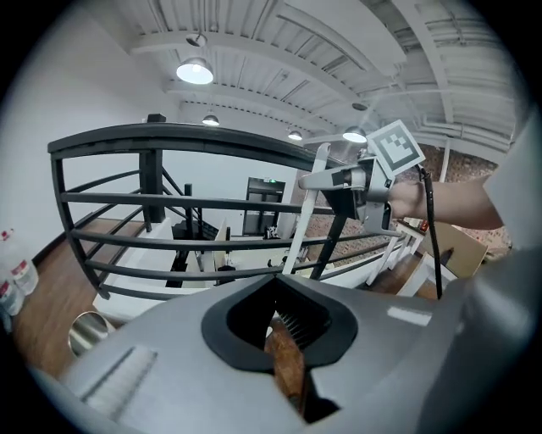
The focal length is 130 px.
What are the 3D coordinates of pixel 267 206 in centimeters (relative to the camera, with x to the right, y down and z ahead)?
(-1.7, -2.6, 47.8)

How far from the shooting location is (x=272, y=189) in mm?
6467

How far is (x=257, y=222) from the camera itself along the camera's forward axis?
276.21 inches

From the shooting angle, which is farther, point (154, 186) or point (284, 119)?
point (284, 119)

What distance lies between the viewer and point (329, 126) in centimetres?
404.7

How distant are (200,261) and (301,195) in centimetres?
522.2

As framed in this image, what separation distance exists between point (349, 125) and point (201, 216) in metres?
6.344

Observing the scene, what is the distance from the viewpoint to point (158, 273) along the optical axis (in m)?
0.439

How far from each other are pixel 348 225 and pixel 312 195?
4.302m

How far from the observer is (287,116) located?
14.490ft

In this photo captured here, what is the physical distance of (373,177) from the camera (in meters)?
0.147

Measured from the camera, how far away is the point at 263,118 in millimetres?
4706

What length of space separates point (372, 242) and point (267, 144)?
3.972 meters

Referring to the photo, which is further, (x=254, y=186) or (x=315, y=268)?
(x=254, y=186)

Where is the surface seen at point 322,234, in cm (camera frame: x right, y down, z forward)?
(200.6, 84.3, 484.1)

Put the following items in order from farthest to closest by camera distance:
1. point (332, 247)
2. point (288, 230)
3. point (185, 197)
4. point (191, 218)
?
point (288, 230) → point (191, 218) → point (332, 247) → point (185, 197)

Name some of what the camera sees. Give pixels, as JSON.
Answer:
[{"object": "pole", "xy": [315, 194]}]

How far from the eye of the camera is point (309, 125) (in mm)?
4893
